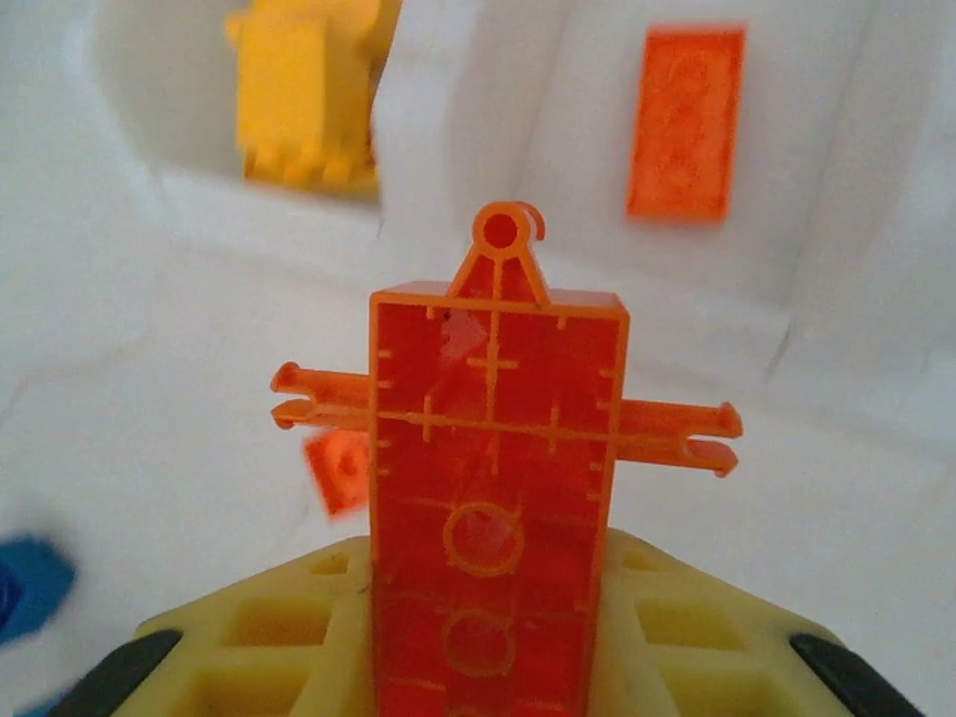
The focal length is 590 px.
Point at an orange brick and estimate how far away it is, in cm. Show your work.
Pixel: (684, 135)
Opposite edges: (677, 218), (695, 28)
Span in the image = sqrt((695 - 677)^2 + (218 - 28)^2) = 191 px
Actual span ≈ 6.3 cm
Distance = focal length * actual span / span in the image = 590 * 6.3 / 191 = 19.5 cm
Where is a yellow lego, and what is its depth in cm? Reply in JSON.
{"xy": [309, 53], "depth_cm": 17.9}
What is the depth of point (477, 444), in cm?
7.8
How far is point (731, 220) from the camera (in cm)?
19.6
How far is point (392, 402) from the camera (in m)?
0.077
